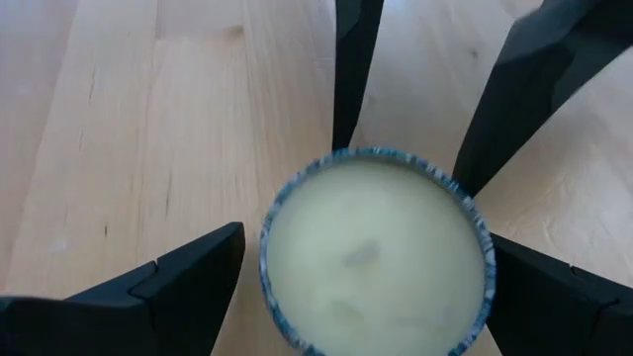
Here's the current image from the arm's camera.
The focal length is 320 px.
Operator: how far to the blue-and-white patterned candle tin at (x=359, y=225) from the fingertips
Round it.
Robot: approx 3cm
